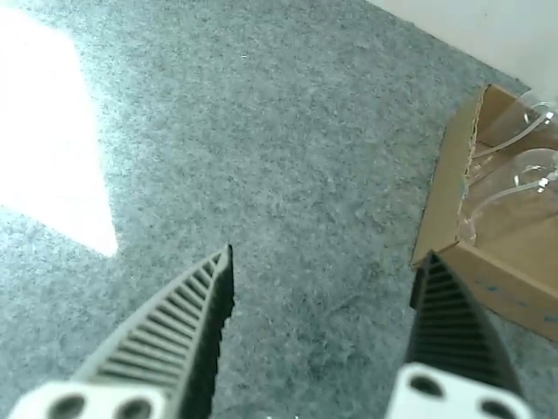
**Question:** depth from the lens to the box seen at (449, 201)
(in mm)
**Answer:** 264

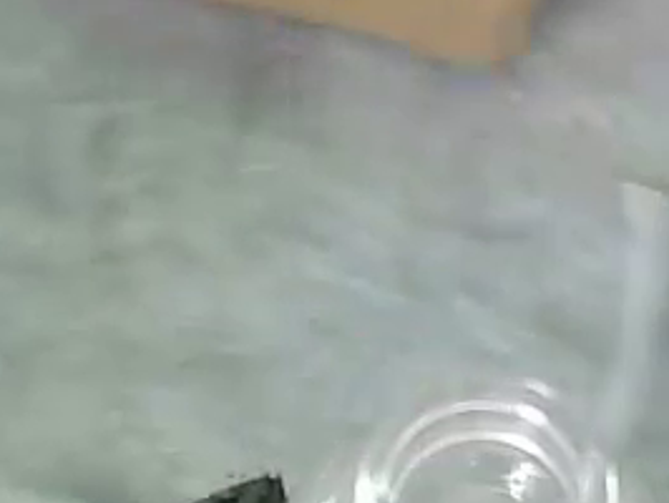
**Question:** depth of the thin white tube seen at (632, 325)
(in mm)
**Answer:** 269

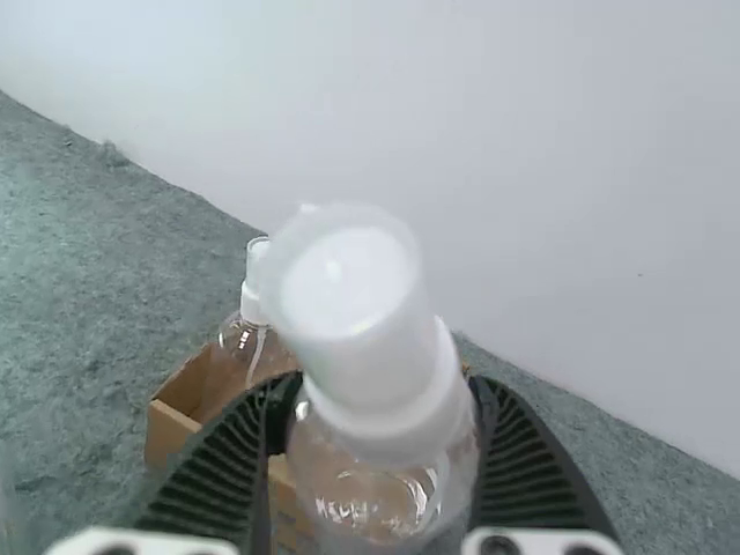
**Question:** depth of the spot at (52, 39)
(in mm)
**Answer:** 611

